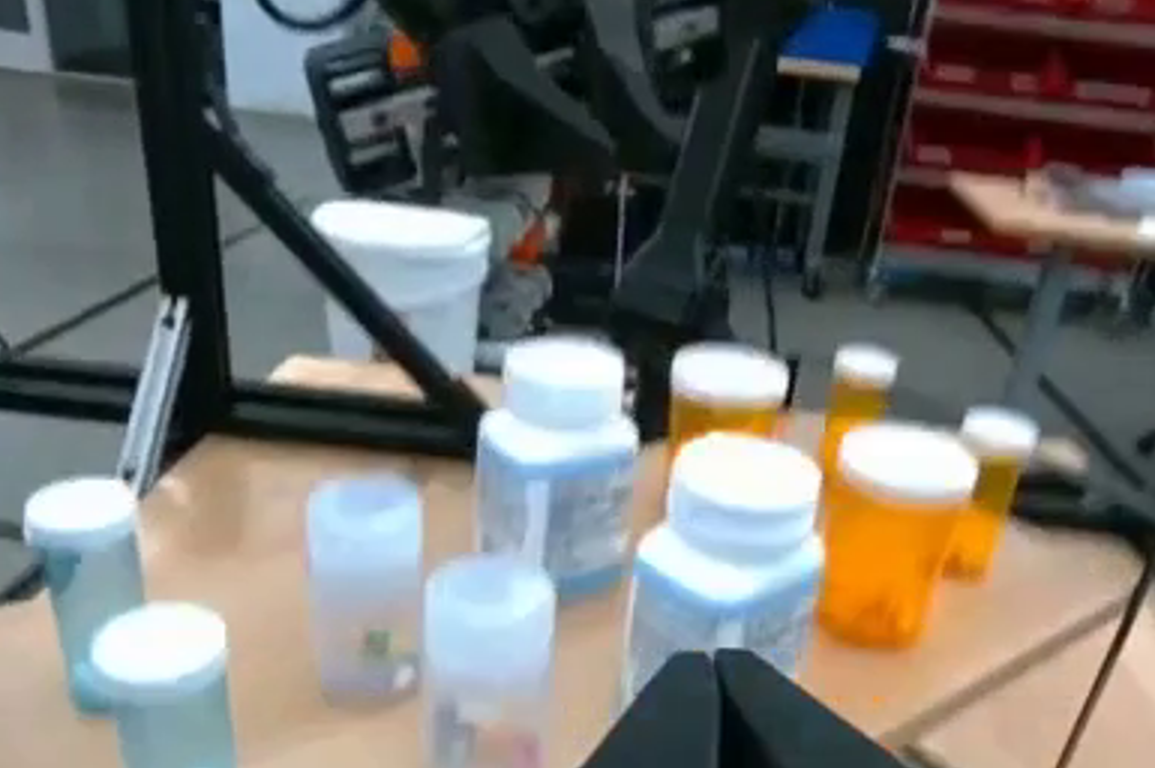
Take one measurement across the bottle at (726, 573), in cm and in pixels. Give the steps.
True size ≈ 4.8 cm
Opposite edges: (634, 564), (816, 583)
Apparent size = √((816 − 634)² + (583 − 564)²) = 183 px
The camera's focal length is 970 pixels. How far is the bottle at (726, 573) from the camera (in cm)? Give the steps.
Depth = focal length × true size / apparent size = 970 × 4.8 / 183 = 25.4 cm
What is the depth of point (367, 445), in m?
0.747
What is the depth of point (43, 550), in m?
0.237
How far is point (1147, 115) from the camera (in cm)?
388.1
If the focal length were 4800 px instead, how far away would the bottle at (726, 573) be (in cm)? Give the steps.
Depth = focal length × true size / apparent size = 4800 × 4.8 / 183 = 125.9 cm
